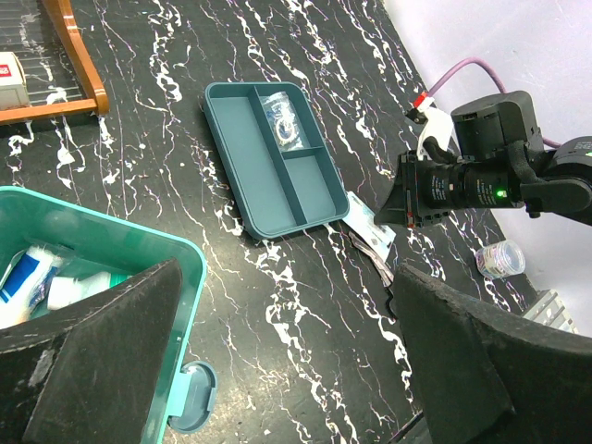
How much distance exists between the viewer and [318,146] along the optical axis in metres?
0.517

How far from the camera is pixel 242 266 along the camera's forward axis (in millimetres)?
430

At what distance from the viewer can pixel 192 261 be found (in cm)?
29.4

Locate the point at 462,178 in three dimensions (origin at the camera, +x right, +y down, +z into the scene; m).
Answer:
(0.193, -0.051, 0.401)

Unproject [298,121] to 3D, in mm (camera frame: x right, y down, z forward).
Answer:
(13, -155, 546)

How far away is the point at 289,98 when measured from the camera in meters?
0.549

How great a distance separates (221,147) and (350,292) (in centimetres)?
25.3

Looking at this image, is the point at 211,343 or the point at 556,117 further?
the point at 556,117

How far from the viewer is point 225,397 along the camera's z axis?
374 mm

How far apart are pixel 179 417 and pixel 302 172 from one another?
1.148 feet

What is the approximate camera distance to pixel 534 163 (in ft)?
1.151

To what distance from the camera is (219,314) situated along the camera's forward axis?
0.399 meters

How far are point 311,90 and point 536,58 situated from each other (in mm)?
413

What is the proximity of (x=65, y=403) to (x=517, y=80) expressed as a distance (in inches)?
32.07

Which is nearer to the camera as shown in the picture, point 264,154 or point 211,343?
point 211,343

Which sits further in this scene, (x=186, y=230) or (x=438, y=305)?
(x=186, y=230)

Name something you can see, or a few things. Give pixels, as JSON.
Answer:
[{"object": "small clear bag", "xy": [283, 116]}]

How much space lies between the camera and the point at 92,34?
0.436m
